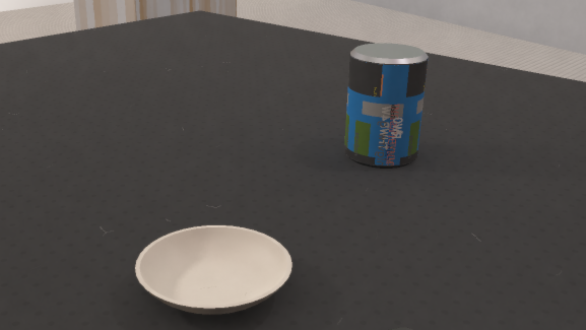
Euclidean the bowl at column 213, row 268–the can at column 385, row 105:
9.9 inches.
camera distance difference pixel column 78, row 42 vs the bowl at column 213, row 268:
26.7 inches.
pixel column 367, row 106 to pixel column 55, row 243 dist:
12.2 inches.
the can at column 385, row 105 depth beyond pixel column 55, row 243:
5.0 inches.
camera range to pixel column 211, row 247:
19.3 inches.
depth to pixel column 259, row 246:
19.0 inches.
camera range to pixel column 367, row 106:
25.2 inches.
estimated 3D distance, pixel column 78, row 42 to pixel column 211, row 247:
30.9 inches.
